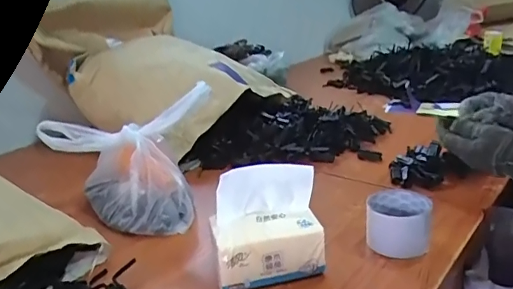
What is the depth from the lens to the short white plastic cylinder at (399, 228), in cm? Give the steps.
Edges: (399, 188), (399, 258)
Physical span across the line of sight ≈ 9.7 cm
Span in the image = 258 − 188 = 70 px
Focal length ≈ 460 px
Distance = focal length × physical span ÷ span in the image = 460 × 9.7 ÷ 70 = 63.7 cm
